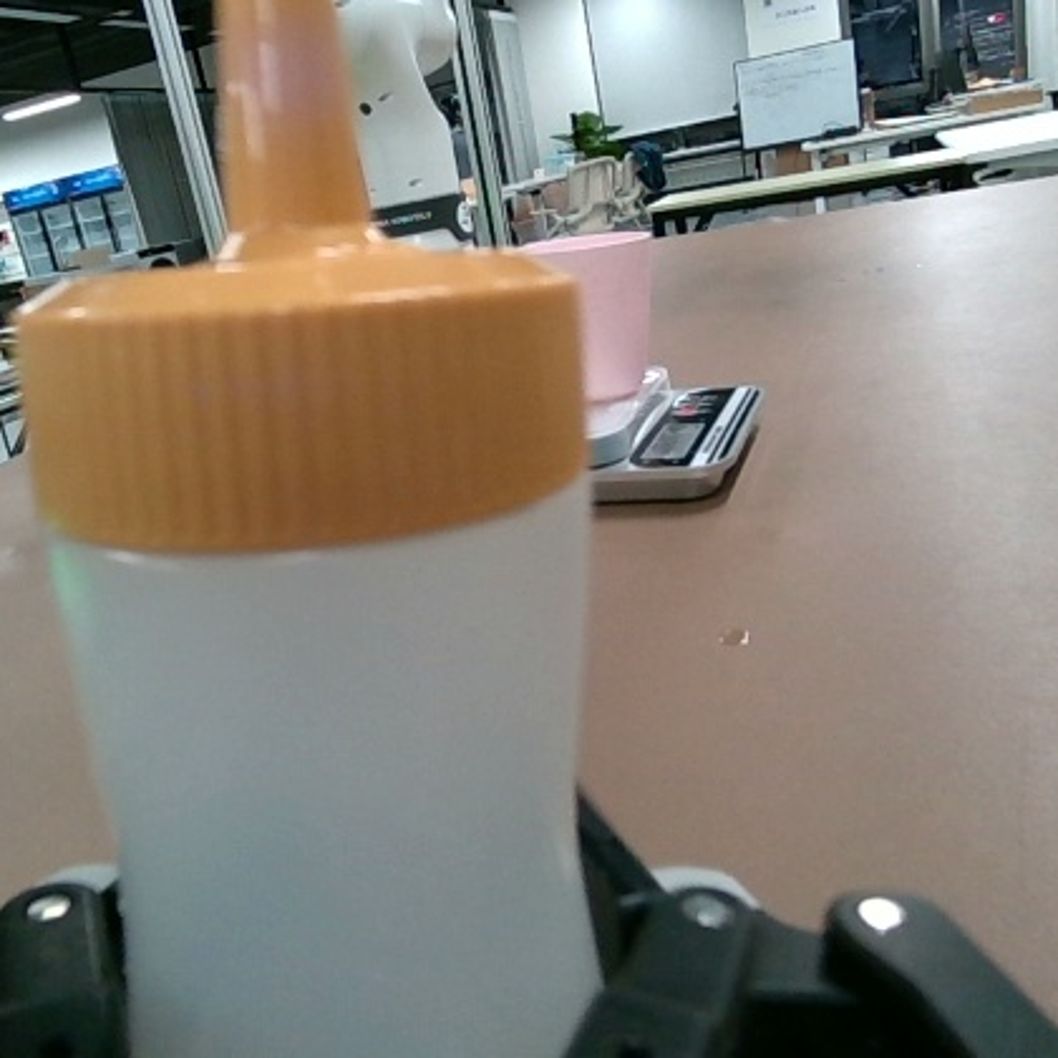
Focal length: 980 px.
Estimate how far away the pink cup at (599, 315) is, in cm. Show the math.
True size ≈ 8.7 cm
Opposite edges: (584, 235), (616, 396)
Size in pixels = sqrt((616 - 584)^2 + (396 - 235)^2) = 164 px
Depth = focal length * true size / size in pixels = 980 * 8.7 / 164 = 52.0 cm
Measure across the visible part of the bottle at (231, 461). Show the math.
True size ≈ 4.6 cm
Opposite edges: (35, 472), (583, 442)
Size in pixels = sqrt((583 - 35)^2 + (472 - 442)^2) = 549 px
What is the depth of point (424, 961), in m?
0.09
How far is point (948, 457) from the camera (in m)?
0.46
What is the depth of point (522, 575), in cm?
8.3
